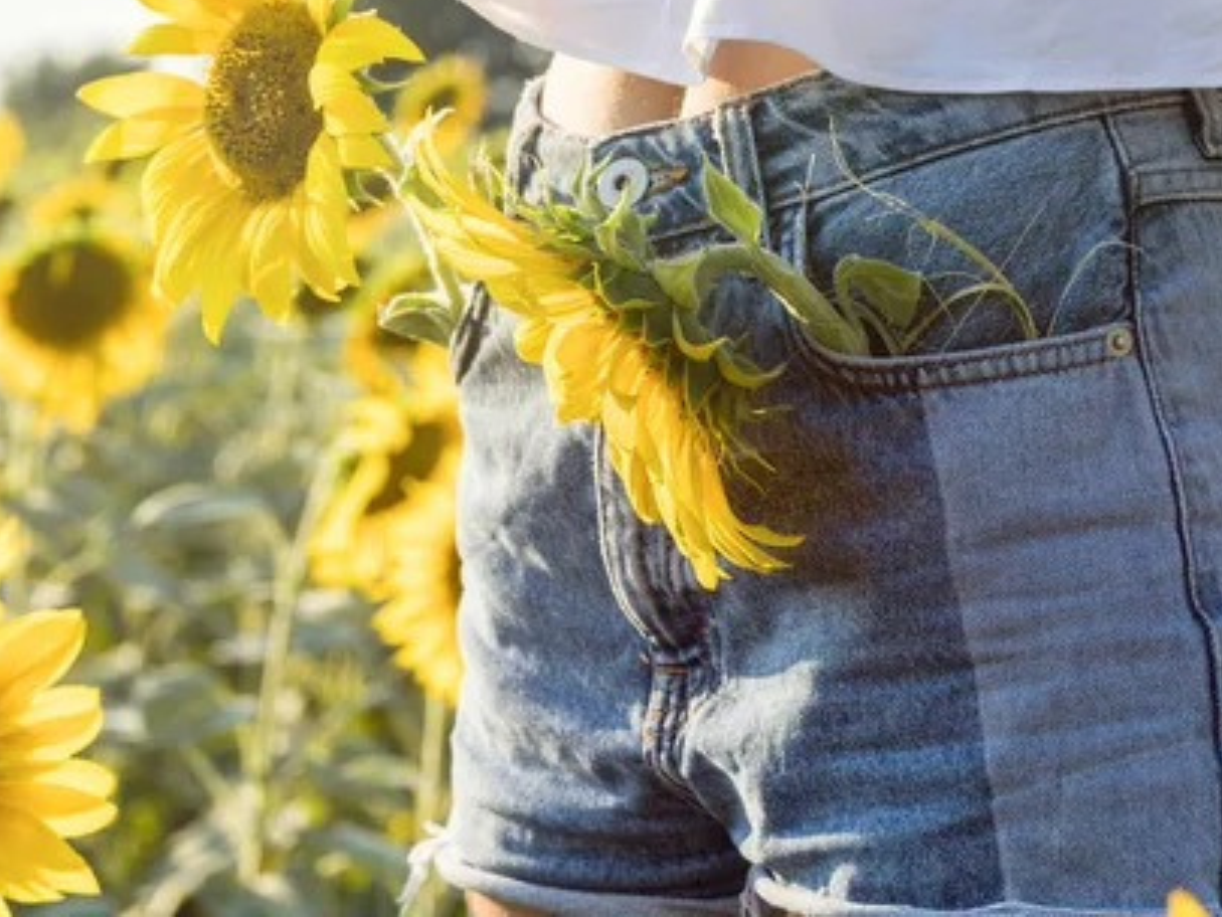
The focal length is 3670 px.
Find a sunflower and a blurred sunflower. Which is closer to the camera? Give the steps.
Sunflower: at (611, 357), depth: about 124.9 cm
Blurred sunflower: at (248, 110), depth: about 143.8 cm
Comparison: 124.9 < 143.8
Closer to the camera: sunflower
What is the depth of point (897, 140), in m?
1.247
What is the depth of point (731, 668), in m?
1.291
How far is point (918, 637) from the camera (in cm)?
123.6
